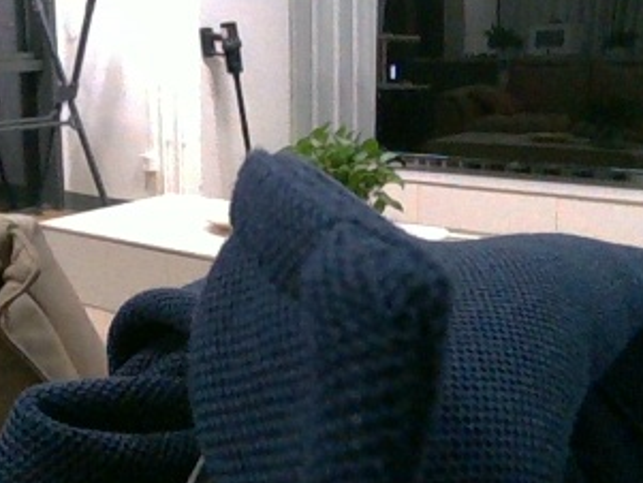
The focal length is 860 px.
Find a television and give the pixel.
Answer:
(541, 78)

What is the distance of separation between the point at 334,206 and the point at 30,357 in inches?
21.12

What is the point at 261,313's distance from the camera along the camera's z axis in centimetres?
7.2

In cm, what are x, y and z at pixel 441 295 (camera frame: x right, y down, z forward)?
(0.8, 0.4, 6.0)

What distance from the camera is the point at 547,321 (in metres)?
0.086

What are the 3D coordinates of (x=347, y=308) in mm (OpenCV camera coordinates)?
(2, 5, 61)

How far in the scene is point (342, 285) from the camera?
0.062 meters

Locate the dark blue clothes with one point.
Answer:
(394, 417)

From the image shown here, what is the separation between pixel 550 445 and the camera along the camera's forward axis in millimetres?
74

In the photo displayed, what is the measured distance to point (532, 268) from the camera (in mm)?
95

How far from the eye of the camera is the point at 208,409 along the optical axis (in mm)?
74

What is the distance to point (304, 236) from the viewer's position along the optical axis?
0.070 metres

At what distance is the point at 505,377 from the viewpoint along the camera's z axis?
7.6 centimetres

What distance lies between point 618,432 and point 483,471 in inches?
3.15

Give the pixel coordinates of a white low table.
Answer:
(148, 234)

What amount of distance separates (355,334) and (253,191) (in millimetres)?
24
